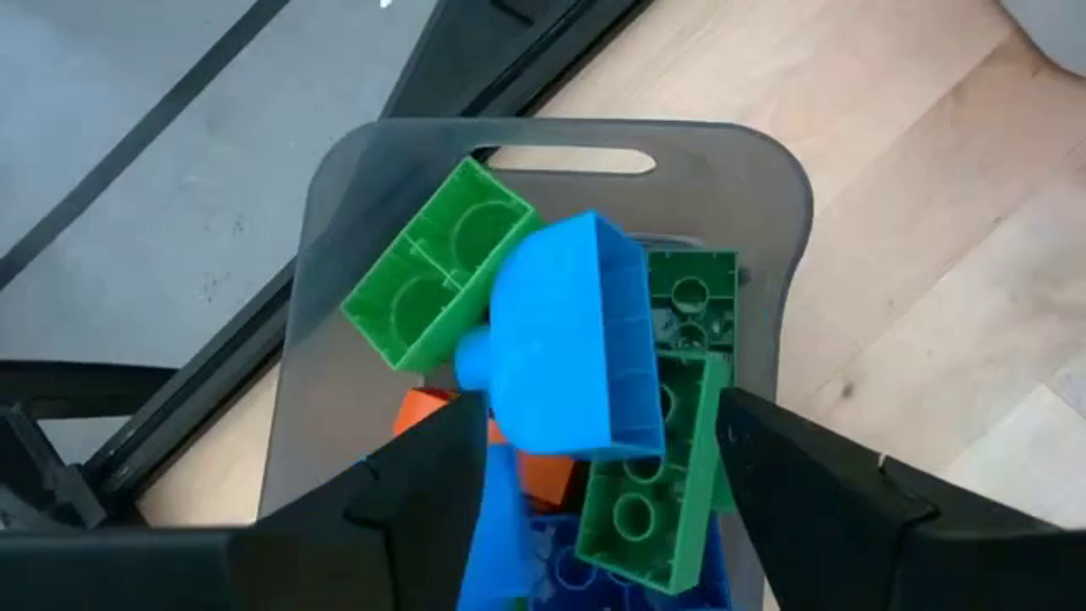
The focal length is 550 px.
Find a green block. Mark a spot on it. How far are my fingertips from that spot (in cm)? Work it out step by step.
Where the fingertips would meet: pixel (598, 406), depth ~ 11.0 cm
Green block: pixel (413, 306), depth ~ 16.2 cm
Forward = object depth - fingertip depth = 16.2 - 11.0 = 5.2 cm
Right of the fingertips ~ -5.0 cm
Down from the fingertips ~ -2.0 cm
Distance = sqrt(forward**2 + right**2 + down**2) = sqrt(5.2**2 + (-5.0)**2 + (-2.0)**2) = 7.5 cm
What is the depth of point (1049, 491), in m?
0.182
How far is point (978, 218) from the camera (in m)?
0.198
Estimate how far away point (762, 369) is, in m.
0.202
